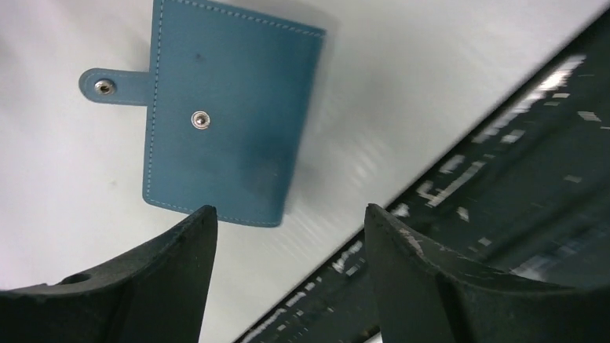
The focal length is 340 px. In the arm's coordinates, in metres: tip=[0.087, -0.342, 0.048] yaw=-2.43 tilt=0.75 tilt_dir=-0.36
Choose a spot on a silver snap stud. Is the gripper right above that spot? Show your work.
Silver snap stud: pixel (199, 116)
Going straight down, the gripper lands at: (319, 188)
Error right in the image ≈ -0.044 m
Error up in the image ≈ 0.041 m
Image right, in the arm's axes = (cos(yaw), sin(yaw)) = (cos(-2.43), sin(-2.43)) = (-0.757, -0.653)
Image up, in the arm's axes = (-sin(yaw), cos(yaw)) = (0.653, -0.757)
Move = error right × image right + error up × image up = -0.044 × (-0.757, -0.653) + 0.041 × (0.653, -0.757) = (0.060, -0.002) m
Goal = tip + move = (0.087, -0.342) + (0.060, -0.002) = (0.147, -0.344) m
Length of the move = √(0.060² + (-0.002)²) = 0.060 m
Lined up (within 0.02 m)? 0.060 ≥ 0.02, so no
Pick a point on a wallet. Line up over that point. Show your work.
Wallet: pixel (223, 90)
Going straight down, the gripper lands at: (319, 188)
Error right in the image ≈ -0.033 m
Error up in the image ≈ 0.052 m
Image right, in the arm's axes = (cos(yaw), sin(yaw)) = (cos(-2.43), sin(-2.43)) = (-0.757, -0.653)
Image up, in the arm's axes = (-sin(yaw), cos(yaw)) = (0.653, -0.757)
Move = error right × image right + error up × image up = -0.033 × (-0.757, -0.653) + 0.052 × (0.653, -0.757) = (0.059, -0.018) m
Goal = tip + move = (0.087, -0.342) + (0.059, -0.018) = (0.146, -0.360) m
Length of the move = √(0.059² + (-0.018)²) = 0.062 m
Lined up before the move (within 0.02 m)? 0.062 ≥ 0.02, so no
